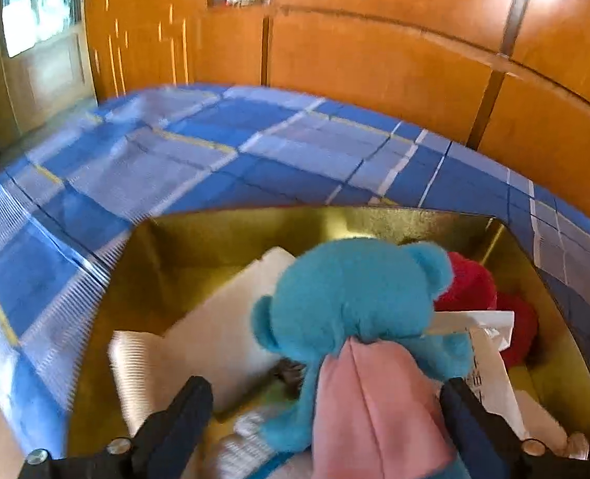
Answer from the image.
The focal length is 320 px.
(1) camera-to-surface at <224, 281> minus camera-to-surface at <362, 424> (metres)?
Solution: The difference in camera distance, the surface at <224, 281> minus the surface at <362, 424>, is 0.135 metres.
(2) Work out how far the surface at <452, 74> is from the camera's viewpoint. [metres]
Solution: From where the picture was taken, the surface at <452, 74> is about 0.385 metres away.
(3) I want to know how far the surface at <244, 36> is from the camera. [metres]
Solution: The surface at <244, 36> sits 0.524 metres from the camera.
(4) is the camera less than 0.19 metres away from the surface at <553, 136>
Return a boolean.
Solution: false
(5) The surface at <326, 221> — depth (metres)?
Solution: The z-distance from the camera to the surface at <326, 221> is 0.218 metres.
(6) Work out how far the surface at <433, 259> is from the camera's viewpoint. [metres]
Solution: The camera is separated from the surface at <433, 259> by 0.133 metres.
